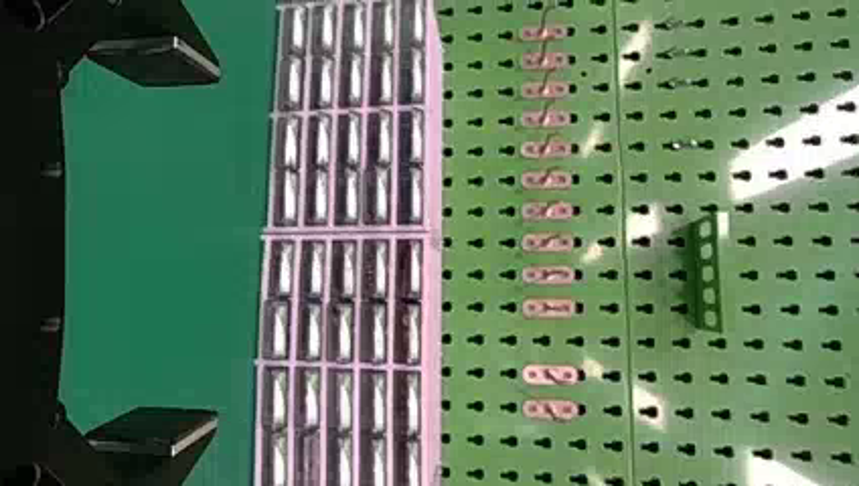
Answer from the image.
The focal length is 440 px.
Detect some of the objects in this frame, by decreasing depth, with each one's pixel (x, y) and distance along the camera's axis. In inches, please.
- pink pegboard hook: [533, 373], 25.8 in
- green pegboard: [699, 331], 24.8 in
- green metal bracket: [708, 233], 24.3 in
- pink drawer organizer: [347, 363], 21.1 in

